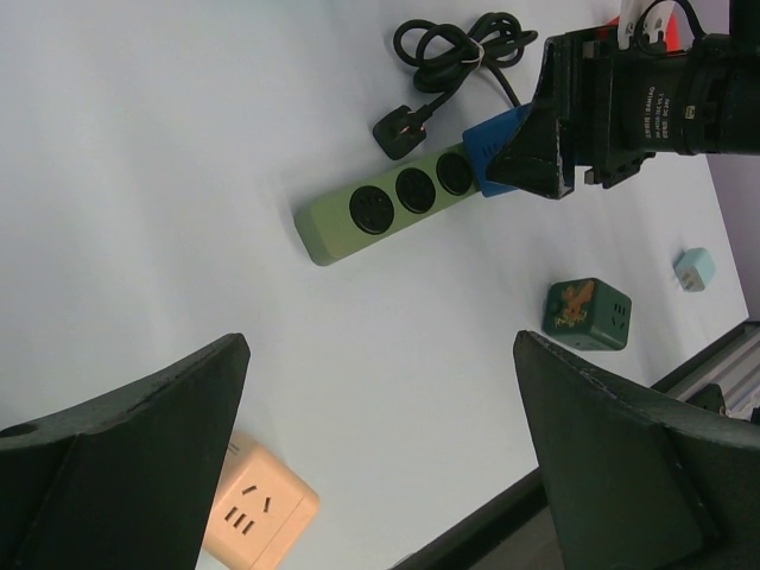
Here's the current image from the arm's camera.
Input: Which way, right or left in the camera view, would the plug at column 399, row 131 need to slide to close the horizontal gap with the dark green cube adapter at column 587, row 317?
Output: right
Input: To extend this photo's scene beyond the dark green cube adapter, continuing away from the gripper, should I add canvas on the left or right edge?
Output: right
